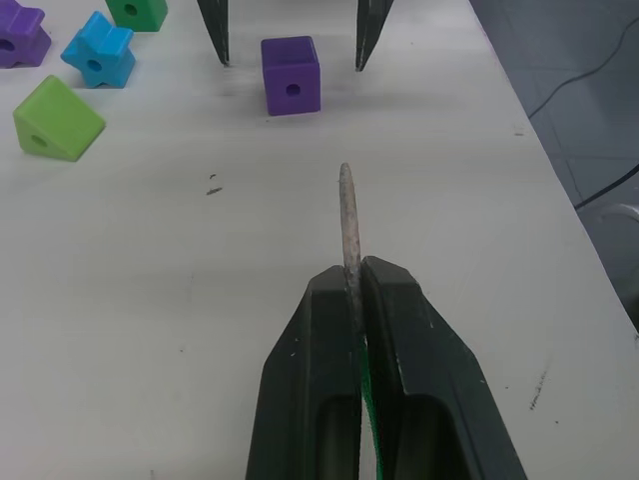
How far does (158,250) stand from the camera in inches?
6.64

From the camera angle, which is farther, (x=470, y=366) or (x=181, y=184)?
(x=181, y=184)

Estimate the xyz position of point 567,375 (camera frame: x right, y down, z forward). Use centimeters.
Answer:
(8.7, 4.8, 13.6)

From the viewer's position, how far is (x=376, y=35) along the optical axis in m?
0.197

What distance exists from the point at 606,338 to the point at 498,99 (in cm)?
14.0

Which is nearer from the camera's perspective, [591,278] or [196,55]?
[591,278]

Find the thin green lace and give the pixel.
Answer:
(348,225)

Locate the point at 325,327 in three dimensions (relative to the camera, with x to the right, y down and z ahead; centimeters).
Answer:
(0.1, 1.5, 6.9)

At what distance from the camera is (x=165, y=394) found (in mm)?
135

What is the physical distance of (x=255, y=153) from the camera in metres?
0.199

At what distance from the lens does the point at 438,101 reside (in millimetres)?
220

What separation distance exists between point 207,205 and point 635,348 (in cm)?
17.9

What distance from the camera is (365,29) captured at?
0.194 metres

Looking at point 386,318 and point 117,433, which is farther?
point 117,433

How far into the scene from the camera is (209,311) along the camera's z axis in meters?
0.152

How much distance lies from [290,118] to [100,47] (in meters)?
0.114

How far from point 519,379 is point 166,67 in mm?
250

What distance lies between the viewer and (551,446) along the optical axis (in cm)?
12.4
